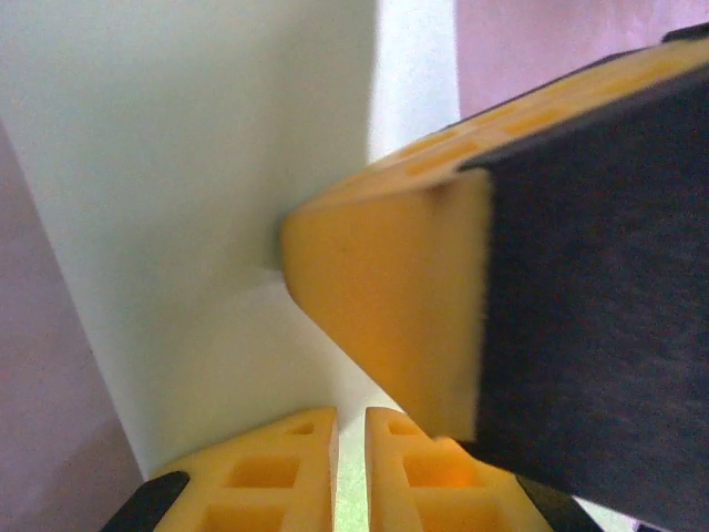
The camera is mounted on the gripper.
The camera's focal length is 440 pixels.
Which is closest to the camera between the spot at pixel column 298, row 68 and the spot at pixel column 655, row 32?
spot at pixel column 298, row 68
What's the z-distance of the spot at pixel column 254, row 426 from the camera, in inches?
3
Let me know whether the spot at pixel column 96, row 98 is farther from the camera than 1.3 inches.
Yes
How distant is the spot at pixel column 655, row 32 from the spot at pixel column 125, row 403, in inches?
10
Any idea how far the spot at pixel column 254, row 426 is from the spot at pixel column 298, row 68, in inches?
3
